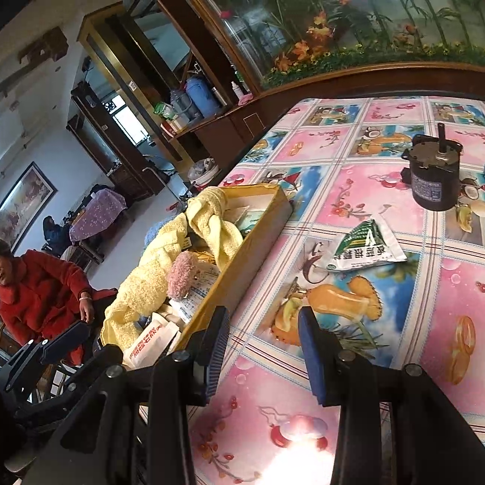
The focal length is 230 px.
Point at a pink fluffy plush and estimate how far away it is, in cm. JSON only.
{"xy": [184, 268], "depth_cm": 21.8}
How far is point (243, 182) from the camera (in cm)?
41.7
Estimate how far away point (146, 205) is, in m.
3.404
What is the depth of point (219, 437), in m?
0.154
